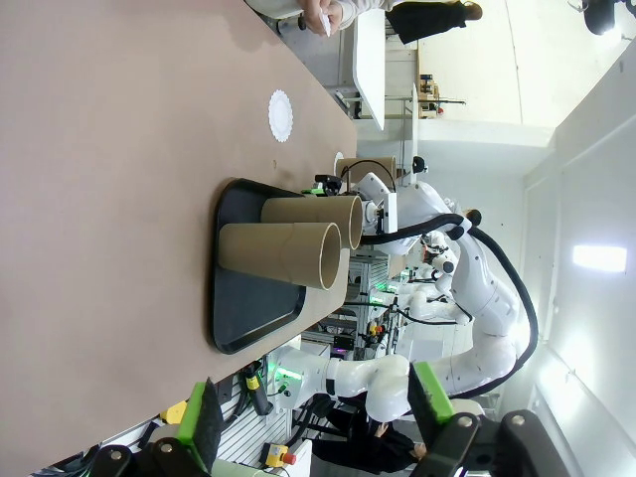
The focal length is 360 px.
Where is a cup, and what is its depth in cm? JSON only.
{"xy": [299, 253], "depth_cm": 42.7}
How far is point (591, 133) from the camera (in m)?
2.655
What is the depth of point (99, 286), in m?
0.305
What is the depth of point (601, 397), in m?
2.055
